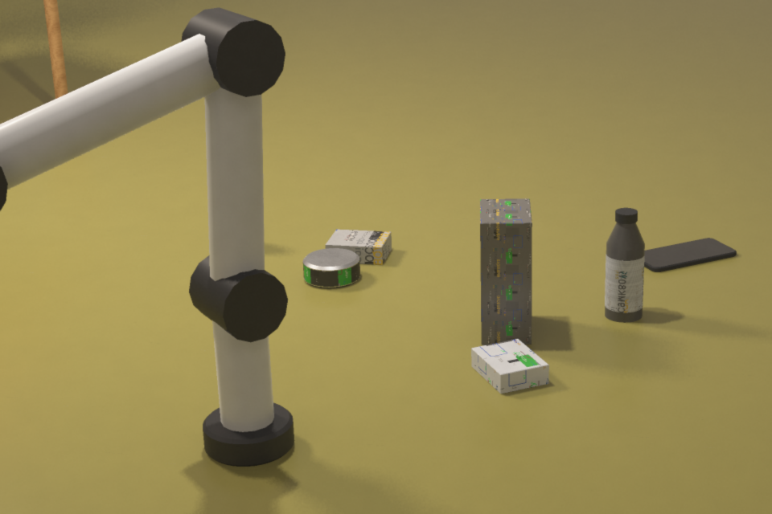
Q1. distance from camera to the box at [510, 366], in feet? Number only.
A1. 5.7

Q2. What is the Euclidean distance between the phone at [686, 254] and point [757, 156], in feet? Number only.
A2. 1.8

Q3. From this vantage point, how far off is the bottle at [625, 269], in feet? Number only.
A3. 6.2

Q4. How far away does the can at [331, 268] sit from the point where this was shot, in feet? Number only.
A4. 6.7

Q5. What's the distance to point [490, 366] from the camera position, in feet? Number only.
A5. 5.7

Q6. Roughly how far is the bottle at [625, 269] from the box at [510, 366] in the actual scene, in feet? Number only.
A6. 0.8

